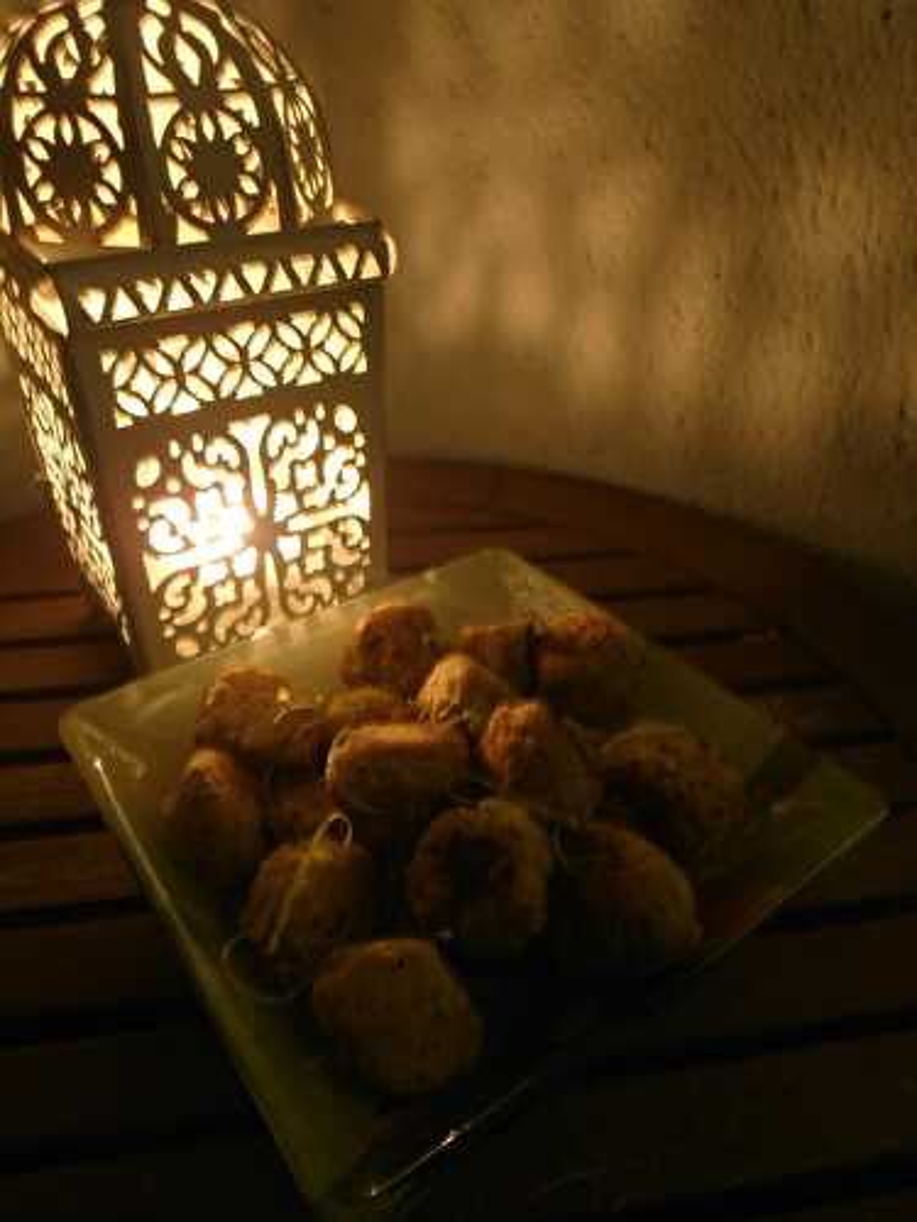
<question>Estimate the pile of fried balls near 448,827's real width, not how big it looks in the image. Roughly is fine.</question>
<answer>16 cm</answer>
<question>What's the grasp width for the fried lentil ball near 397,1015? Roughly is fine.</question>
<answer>4 cm</answer>
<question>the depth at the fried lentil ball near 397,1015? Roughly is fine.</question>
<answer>36 cm</answer>
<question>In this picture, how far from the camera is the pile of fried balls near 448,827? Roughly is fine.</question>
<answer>40 cm</answer>
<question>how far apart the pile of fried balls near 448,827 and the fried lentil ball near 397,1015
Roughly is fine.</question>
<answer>6 cm</answer>
